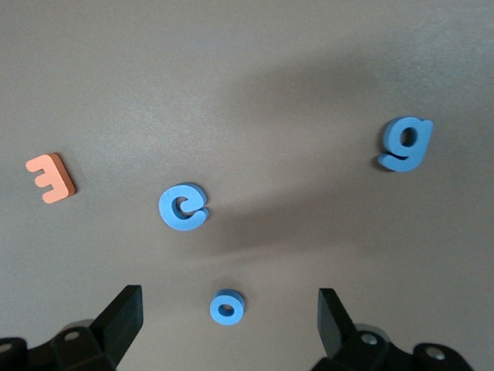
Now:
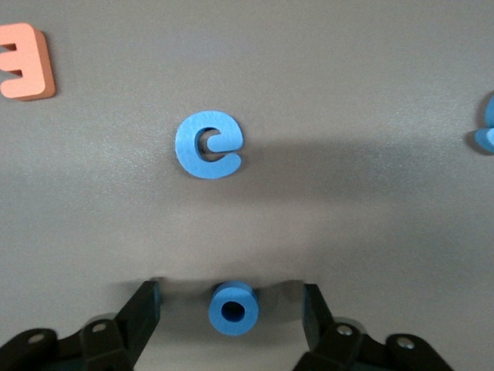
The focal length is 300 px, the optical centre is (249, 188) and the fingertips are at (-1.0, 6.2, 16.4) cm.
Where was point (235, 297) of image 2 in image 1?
[226, 301]
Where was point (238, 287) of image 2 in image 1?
[227, 295]
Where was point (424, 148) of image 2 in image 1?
[343, 175]
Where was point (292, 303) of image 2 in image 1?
[267, 298]
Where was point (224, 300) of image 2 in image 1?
[218, 303]
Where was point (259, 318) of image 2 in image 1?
[245, 311]
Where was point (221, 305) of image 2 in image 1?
[217, 307]
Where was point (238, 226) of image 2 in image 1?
[216, 257]
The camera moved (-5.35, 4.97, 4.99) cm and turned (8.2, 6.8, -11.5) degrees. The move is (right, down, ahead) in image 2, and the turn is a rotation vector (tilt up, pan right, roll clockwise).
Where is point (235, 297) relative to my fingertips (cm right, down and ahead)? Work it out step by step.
Same point in image 1: (226, 301)
Lens distortion: small
With the camera's turn undone = (226, 301) rotated by (-8.2, -6.8, 11.5) degrees = (158, 345)
Disparity in x = 158 - 235 = -77 px
Pixels from centre = 158 - 249 = -91 px
Depth = (focal length × move right - pixels from centre × move ahead) / disparity = (300 × (-5.35) - (-91) × 4.99) / (-77) = (-1605 - (-454.09)) / (-77) = -1150.91 / (-77) = 14.9 cm
Right of the camera = (x - centre x) × depth / focal length = (235 - 249) × 14.9 / 300 = -0.7 cm
Down from the camera = (y - centre y) × depth / focal length = (297 - 188) × 14.9 / 300 = 5.4 cm
From the fingertips = (right, down, depth) - fingertips = (-0.7, 5.4, 14.9) - (-1.0, 6.2, 16.4) = (0.3, -0.8, -1.5) cm
Between the fingers? yes
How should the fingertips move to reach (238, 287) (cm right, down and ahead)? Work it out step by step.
Same point in image 1: (227, 295)
Lens distortion: small
With the camera's turn undone = (227, 295) rotated by (-8.2, -6.8, 11.5) degrees = (161, 338)
Disparity in x = 161 - 238 = -77 px
Pixels from centre = 161 - 249 = -88 px
Depth = (focal length × move right - pixels from centre × move ahead) / disparity = (300 × (-5.35) - (-88) × 4.99) / (-77) = (-1605 - (-439.12)) / (-77) = -1165.88 / (-77) = 15.1 cm
Right of the camera = (x - centre x) × depth / focal length = (238 - 249) × 15.1 / 300 = -0.6 cm
Down from the camera = (y - centre y) × depth / focal length = (287 - 188) × 15.1 / 300 = 5.0 cm
From the fingertips = (right, down, depth) - fingertips = (-0.6, 5.0, 15.1) - (-1.0, 6.2, 16.4) = (0.4, -1.2, -1.3) cm
Between the fingers? maybe
